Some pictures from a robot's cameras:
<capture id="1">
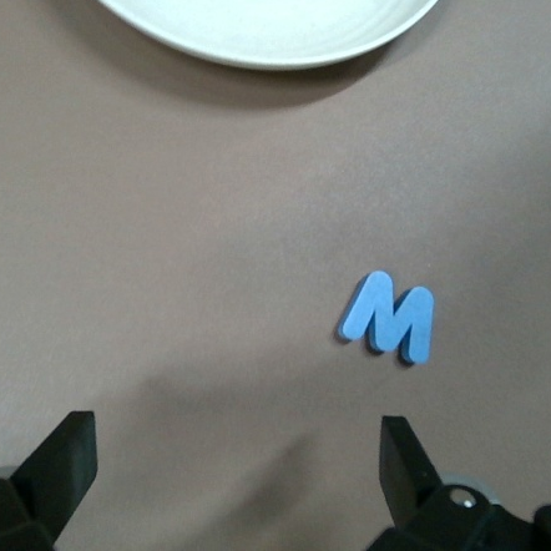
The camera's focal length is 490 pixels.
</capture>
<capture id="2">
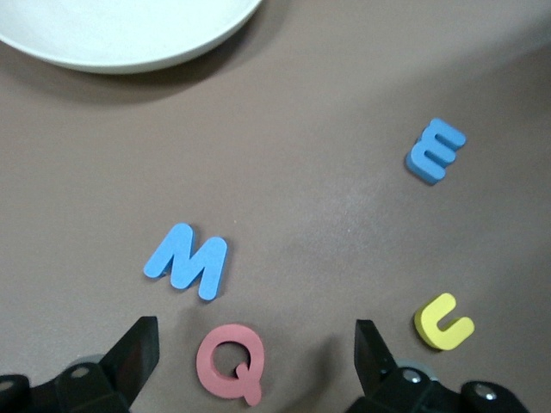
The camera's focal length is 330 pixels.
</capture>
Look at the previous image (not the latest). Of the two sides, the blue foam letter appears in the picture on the right.
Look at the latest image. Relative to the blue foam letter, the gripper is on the right.
